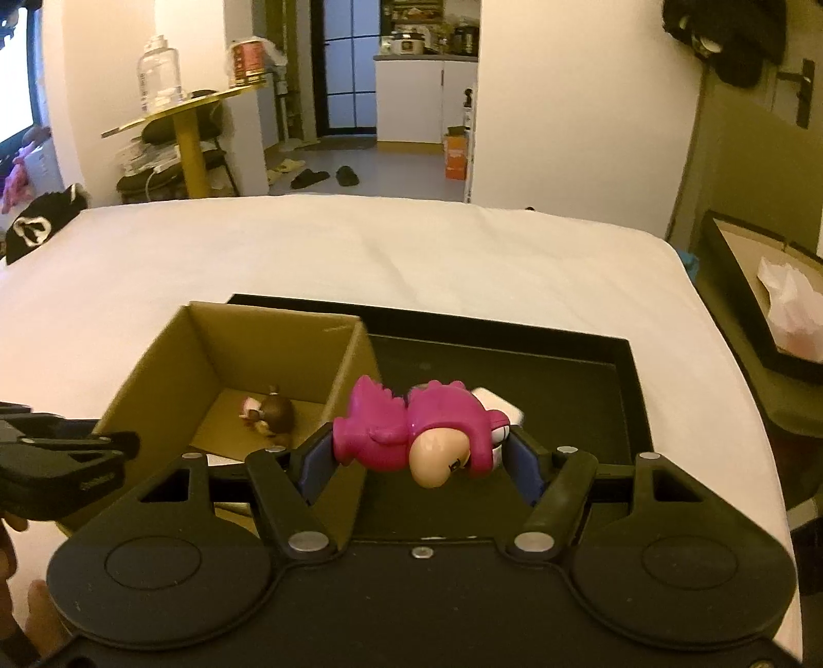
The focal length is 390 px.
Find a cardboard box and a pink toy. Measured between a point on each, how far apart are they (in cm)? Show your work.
Cardboard box: at (455, 145), depth ~ 193.1 cm
Pink toy: at (444, 425), depth ~ 12.1 cm
Gap in the image plane ~ 111.0 cm
Depth gap = 193.1 - 12.1 = 181.0 cm
Distance = sqrt(gap in the image plane**2 + depth gap**2) = sqrt(111.0**2 + 181.0**2) = 212.3 cm
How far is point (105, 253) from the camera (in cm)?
56.2
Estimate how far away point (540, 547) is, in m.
0.054
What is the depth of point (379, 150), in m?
2.516
